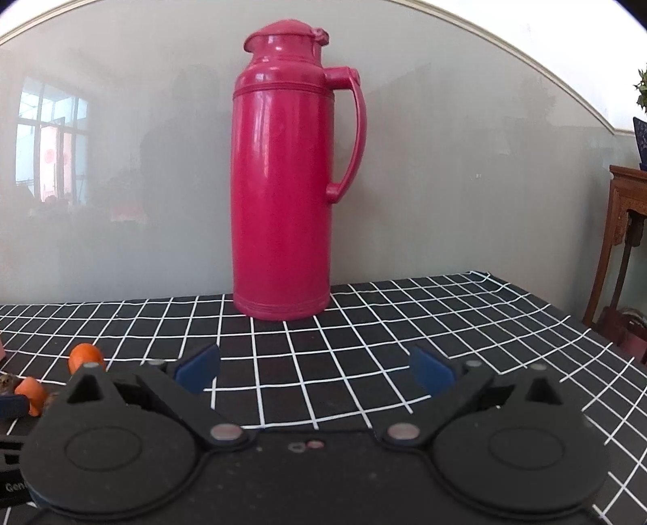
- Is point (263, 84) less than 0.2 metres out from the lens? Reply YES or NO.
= NO
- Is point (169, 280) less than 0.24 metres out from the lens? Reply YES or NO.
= NO
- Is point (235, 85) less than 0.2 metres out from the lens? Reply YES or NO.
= NO
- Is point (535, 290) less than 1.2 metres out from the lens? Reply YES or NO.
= YES
